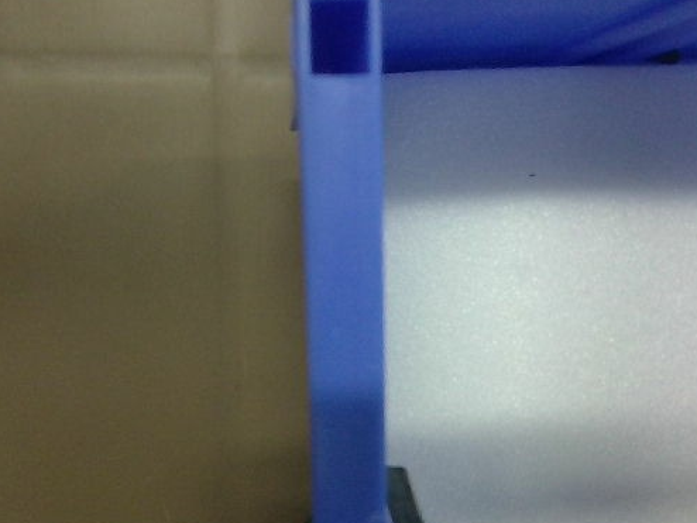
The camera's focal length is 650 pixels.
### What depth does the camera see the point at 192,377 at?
About 12 inches from the camera.

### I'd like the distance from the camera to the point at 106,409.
Maybe 12 inches.

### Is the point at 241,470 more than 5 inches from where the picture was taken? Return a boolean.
true

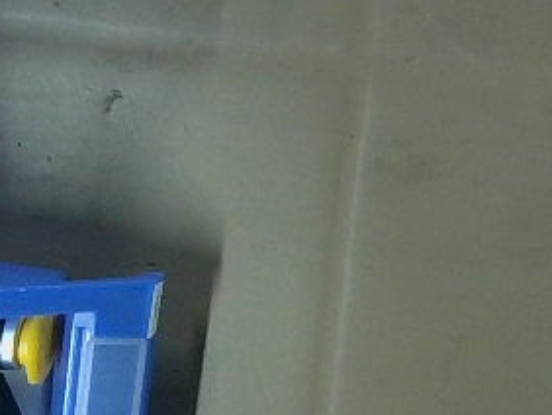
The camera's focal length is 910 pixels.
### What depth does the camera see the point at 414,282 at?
About 18 inches from the camera.

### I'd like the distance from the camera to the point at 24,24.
Maybe 17 inches.

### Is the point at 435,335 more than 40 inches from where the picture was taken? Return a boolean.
false

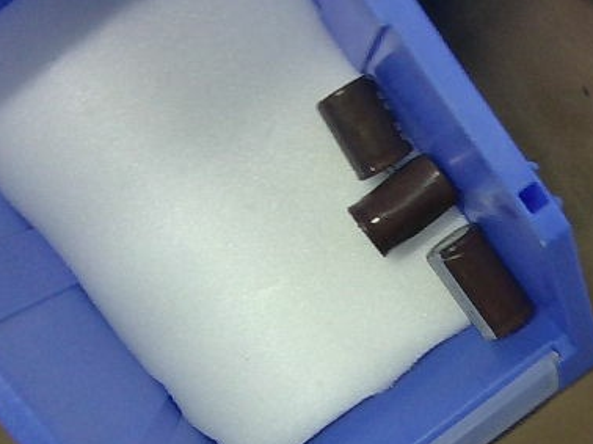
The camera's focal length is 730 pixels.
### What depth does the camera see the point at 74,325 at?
About 13 inches from the camera.

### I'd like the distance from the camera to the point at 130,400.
Maybe 13 inches.

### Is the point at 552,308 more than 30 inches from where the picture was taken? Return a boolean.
false

